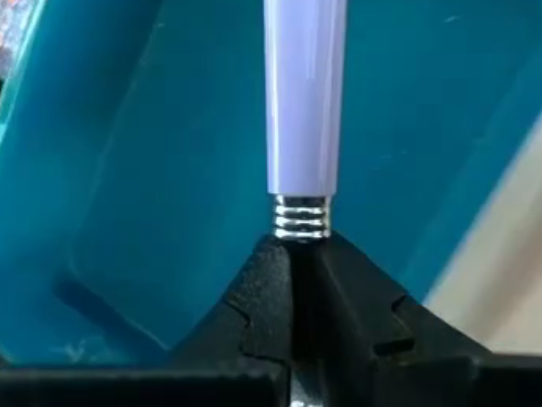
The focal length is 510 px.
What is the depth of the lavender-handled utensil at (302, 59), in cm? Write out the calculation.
Physical size ≈ 1.4 cm
Edge pixels: (266, 59), (343, 59)
Size in the image = 343 - 266 = 77 px
Depth = focal length × physical size / size in the image = 510 × 1.4 / 77 = 9.3 cm
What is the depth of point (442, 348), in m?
0.061
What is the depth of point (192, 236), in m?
0.269
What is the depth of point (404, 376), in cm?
5.1
